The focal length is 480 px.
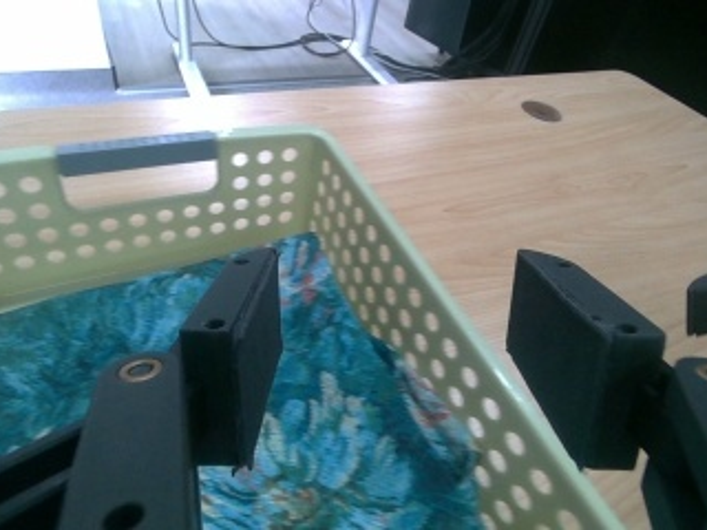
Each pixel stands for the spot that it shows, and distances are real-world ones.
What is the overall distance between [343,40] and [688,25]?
54.03 inches

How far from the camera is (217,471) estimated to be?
0.617 feet

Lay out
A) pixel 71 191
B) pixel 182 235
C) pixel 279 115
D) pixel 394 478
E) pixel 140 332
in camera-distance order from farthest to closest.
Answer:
pixel 279 115 → pixel 71 191 → pixel 182 235 → pixel 140 332 → pixel 394 478

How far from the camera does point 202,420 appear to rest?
7.5 centimetres

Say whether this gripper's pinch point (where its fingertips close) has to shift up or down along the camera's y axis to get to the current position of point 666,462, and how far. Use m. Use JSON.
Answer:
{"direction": "down", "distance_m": 0.020}

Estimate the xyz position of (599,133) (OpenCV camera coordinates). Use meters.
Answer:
(0.279, -0.149, 0.541)

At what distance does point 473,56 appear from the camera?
6.082 ft

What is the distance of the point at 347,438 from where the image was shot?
0.208 m

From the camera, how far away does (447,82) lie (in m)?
0.570

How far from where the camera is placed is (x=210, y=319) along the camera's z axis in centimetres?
7.6

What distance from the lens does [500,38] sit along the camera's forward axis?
171.7 centimetres

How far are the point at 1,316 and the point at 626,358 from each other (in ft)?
0.827

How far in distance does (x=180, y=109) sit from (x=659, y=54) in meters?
1.376

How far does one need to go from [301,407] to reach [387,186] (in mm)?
229

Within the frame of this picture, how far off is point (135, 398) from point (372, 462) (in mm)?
155

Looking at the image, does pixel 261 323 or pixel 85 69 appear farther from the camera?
pixel 85 69

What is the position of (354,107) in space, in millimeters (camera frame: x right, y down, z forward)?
(1, -162, 490)

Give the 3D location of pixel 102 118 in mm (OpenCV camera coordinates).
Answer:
(-213, -125, 405)

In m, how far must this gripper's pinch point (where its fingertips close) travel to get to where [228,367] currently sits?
0.050

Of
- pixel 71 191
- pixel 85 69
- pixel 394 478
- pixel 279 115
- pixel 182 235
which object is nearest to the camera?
pixel 394 478

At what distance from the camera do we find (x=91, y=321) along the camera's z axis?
231 millimetres

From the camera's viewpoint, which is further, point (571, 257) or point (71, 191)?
point (571, 257)

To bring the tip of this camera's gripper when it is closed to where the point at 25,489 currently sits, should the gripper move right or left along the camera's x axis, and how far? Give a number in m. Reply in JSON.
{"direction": "left", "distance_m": 0.053}

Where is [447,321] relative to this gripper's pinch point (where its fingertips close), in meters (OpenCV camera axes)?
(0.030, 0.016, 0.090)

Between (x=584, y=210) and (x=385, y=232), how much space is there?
0.268 metres

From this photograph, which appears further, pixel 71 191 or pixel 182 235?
pixel 71 191

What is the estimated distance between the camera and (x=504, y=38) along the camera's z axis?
1705 mm
